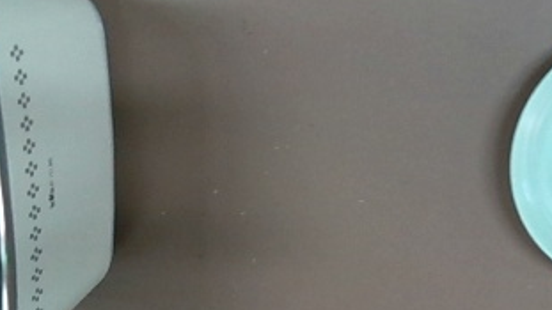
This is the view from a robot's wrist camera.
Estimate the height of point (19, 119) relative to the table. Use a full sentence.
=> Relative to the table, the height of point (19, 119) is 15.6 cm.
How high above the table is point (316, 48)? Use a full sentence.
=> Relative to the table, the height of point (316, 48) is 0.0 cm.
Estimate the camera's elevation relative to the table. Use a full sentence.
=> The camera is 51.9 cm above the table.
